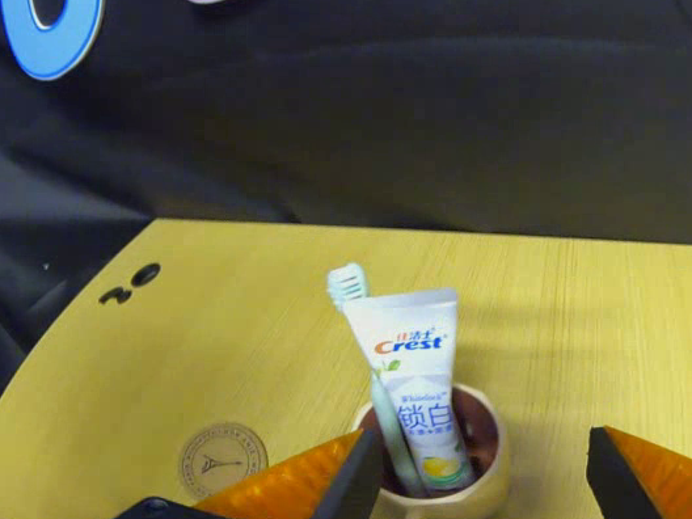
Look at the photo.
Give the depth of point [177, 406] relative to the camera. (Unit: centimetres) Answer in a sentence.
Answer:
I'd say 38.3 centimeters.
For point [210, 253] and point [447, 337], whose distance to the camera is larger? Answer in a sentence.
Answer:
Point [210, 253], it's more distant.
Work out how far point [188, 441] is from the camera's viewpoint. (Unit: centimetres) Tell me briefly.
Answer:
34.4 centimeters, roughly.
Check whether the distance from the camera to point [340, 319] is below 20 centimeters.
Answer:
No
